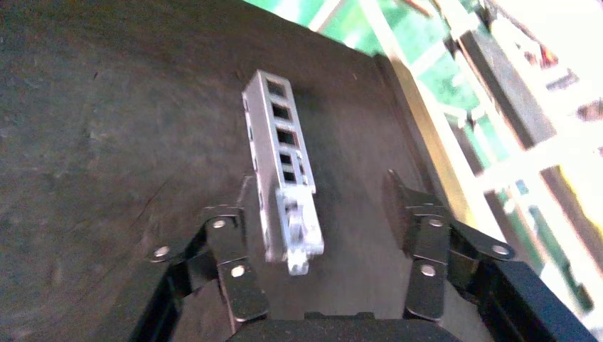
- Euclidean distance the tray near (107, 107) to pixel (47, 95): 2.6 cm
- lens-to-pixel (91, 221) distance: 15.0 cm
- pixel (91, 221) / pixel (50, 18) distance: 12.0 cm
- depth at pixel (47, 95): 15.8 cm
- the tray near (107, 107) distance from lens: 17.4 cm
- sensor-to-pixel (68, 110) distance: 16.1 cm
